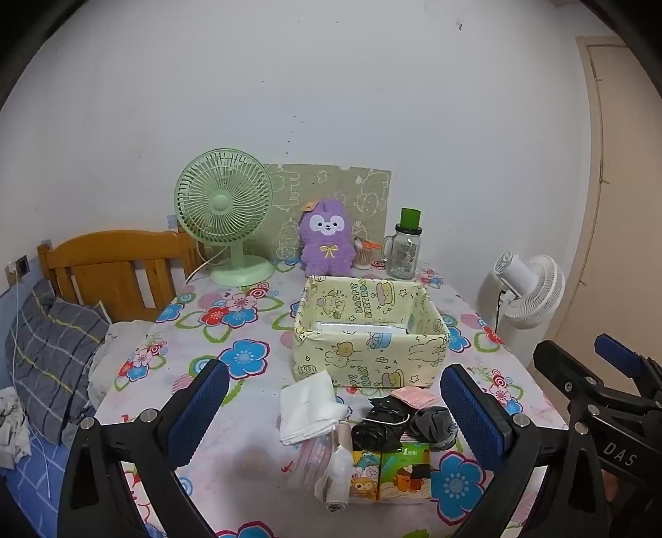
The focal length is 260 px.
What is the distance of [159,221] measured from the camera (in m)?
0.651

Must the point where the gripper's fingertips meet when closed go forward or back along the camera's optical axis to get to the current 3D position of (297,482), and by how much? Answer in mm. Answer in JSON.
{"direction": "forward", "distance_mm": 75}

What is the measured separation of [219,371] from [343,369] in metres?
0.232

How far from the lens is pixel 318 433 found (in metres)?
0.234

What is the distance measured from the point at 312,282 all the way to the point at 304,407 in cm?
20.9

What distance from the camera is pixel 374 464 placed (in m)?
0.211

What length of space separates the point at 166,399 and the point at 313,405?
0.215 m

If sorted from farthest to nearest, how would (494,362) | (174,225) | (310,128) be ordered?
(174,225), (310,128), (494,362)

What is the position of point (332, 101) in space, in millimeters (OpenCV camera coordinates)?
(-4, -522, 567)

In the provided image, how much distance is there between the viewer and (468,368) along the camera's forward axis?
0.366 metres

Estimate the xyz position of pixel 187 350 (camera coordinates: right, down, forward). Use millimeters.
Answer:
(-248, 104, 371)

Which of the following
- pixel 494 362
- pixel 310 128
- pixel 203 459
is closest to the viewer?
pixel 203 459

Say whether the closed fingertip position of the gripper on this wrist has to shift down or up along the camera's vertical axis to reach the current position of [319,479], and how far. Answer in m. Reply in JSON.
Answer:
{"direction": "down", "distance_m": 0.129}

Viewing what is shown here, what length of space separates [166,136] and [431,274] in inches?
35.77

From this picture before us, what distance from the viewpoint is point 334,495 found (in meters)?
0.162

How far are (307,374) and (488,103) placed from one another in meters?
0.969

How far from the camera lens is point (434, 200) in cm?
72.9

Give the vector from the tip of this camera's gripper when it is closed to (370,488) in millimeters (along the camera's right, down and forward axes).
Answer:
(35, 153, 55)

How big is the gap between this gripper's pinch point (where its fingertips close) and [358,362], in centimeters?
18.5

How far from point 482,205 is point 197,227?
34.11 inches

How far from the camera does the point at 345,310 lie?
0.438 metres

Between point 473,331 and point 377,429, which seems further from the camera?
point 473,331

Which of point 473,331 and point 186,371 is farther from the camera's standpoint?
point 473,331

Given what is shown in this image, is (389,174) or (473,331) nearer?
(473,331)

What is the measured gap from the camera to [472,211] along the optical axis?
0.754m

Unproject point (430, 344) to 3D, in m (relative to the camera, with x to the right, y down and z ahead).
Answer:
(0.119, 0.068, 0.292)

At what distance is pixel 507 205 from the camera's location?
75.0 centimetres
